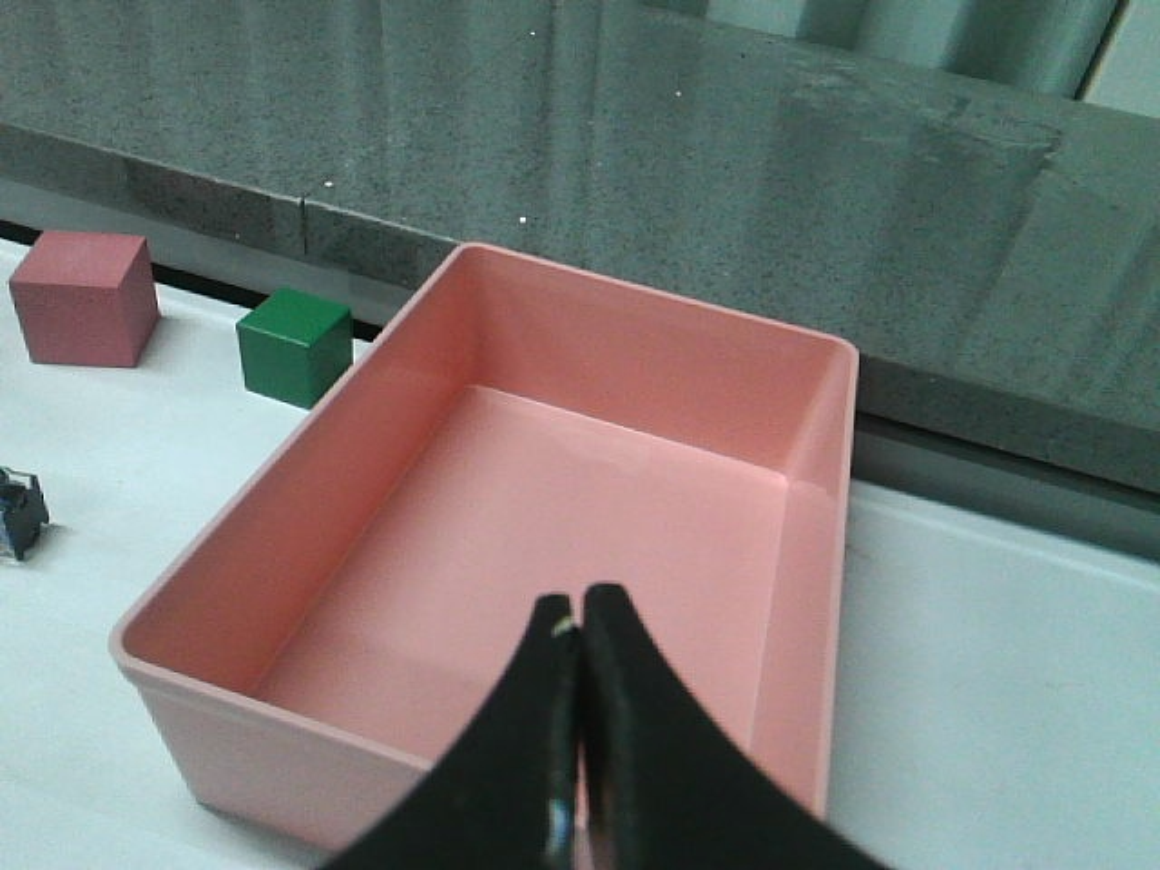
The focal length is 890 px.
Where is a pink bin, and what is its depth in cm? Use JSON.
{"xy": [825, 544], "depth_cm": 39.9}
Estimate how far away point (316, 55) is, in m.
0.756
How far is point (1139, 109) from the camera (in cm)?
98.0
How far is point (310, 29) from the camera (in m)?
0.802
